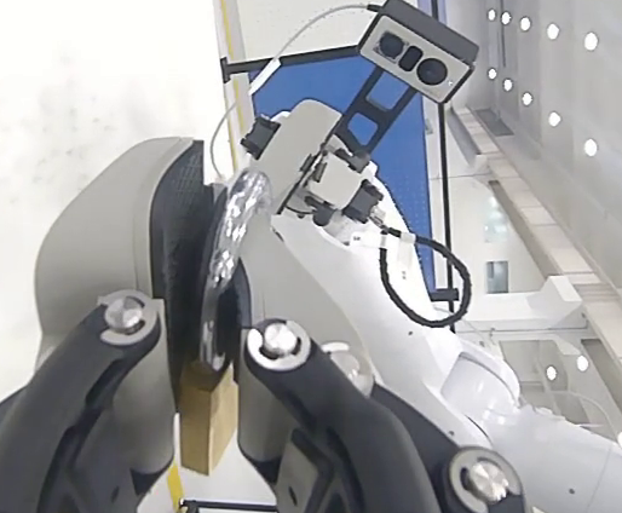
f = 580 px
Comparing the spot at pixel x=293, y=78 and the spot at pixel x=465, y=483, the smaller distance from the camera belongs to the spot at pixel x=465, y=483.
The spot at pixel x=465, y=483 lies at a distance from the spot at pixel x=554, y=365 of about 21.6 ft.
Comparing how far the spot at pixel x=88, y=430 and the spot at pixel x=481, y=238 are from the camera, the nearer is the spot at pixel x=88, y=430.
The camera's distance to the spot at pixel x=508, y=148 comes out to 21.6 ft.
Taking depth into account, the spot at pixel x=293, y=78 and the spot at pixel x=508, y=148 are 13.6 ft apart.
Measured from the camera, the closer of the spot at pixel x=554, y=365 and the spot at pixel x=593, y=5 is the spot at pixel x=593, y=5.
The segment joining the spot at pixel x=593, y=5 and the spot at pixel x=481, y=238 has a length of 8.3 ft.
